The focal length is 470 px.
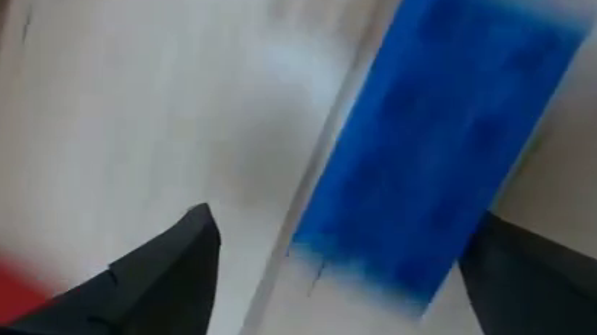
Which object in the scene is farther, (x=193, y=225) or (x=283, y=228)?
(x=283, y=228)

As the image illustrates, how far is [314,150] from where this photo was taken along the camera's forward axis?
0.375 ft

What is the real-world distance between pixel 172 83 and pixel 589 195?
0.101 metres

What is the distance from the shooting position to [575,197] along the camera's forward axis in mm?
106

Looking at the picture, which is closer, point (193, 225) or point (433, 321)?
point (193, 225)

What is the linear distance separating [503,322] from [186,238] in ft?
0.199

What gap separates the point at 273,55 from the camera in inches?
4.34

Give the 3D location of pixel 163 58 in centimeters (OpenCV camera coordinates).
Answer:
(-3.4, -2.7, 11.5)

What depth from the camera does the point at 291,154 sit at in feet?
0.380

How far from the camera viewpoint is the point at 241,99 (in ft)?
0.375

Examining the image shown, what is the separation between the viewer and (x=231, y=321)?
0.429 feet

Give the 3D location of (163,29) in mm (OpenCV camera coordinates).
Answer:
(-33, -34, 114)

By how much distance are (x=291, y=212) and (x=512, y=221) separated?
2.06 inches

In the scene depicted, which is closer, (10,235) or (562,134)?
(562,134)

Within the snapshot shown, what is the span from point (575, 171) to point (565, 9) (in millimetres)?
35

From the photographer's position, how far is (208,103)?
11.6 centimetres

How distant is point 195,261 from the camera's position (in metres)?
0.086
